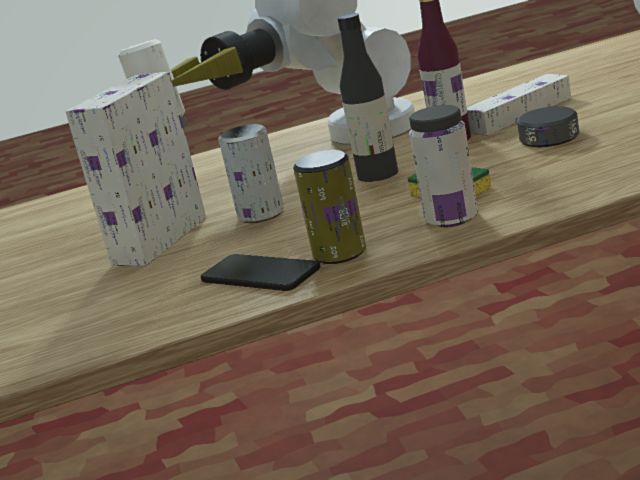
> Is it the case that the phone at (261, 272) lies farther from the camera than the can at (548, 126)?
No.
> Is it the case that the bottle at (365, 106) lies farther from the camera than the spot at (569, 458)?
No.
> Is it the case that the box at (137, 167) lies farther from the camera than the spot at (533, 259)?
No.
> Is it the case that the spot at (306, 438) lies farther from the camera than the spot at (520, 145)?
Yes.
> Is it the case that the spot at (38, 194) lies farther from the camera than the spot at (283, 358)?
Yes.
